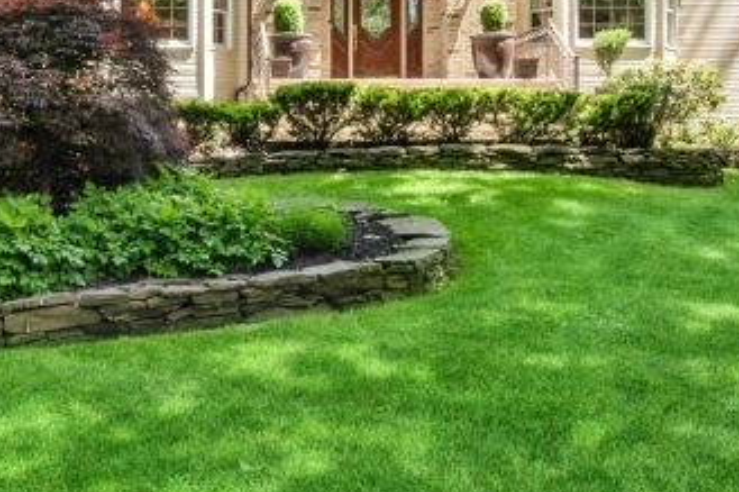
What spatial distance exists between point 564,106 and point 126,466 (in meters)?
9.70

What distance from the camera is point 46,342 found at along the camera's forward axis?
5.69 metres

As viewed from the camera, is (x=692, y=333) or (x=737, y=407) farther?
(x=692, y=333)

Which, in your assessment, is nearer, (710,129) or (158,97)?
(158,97)

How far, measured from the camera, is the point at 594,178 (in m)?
12.0

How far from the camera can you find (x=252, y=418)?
4625 mm

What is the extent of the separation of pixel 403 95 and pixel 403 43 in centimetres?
550

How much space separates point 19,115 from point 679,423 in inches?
199

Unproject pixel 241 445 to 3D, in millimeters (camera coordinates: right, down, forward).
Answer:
(-582, 879, 4323)

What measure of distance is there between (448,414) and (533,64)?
12678mm

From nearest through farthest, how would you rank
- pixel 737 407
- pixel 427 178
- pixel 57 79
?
1. pixel 737 407
2. pixel 57 79
3. pixel 427 178

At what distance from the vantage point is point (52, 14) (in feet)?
24.5

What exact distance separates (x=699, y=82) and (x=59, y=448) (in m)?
12.4

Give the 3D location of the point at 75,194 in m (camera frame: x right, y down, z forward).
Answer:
(-2.40, -0.42, 7.58)

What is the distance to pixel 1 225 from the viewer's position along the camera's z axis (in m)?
6.18

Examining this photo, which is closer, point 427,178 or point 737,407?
point 737,407

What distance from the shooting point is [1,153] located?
6967mm

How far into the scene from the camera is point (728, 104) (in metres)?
18.8

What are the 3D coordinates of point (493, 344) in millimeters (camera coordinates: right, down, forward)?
(706, 565, 5835)

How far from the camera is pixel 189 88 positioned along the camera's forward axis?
55.5 ft

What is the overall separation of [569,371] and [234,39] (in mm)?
13629

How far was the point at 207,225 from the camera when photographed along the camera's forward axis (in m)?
6.88

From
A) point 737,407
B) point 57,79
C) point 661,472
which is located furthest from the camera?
point 57,79
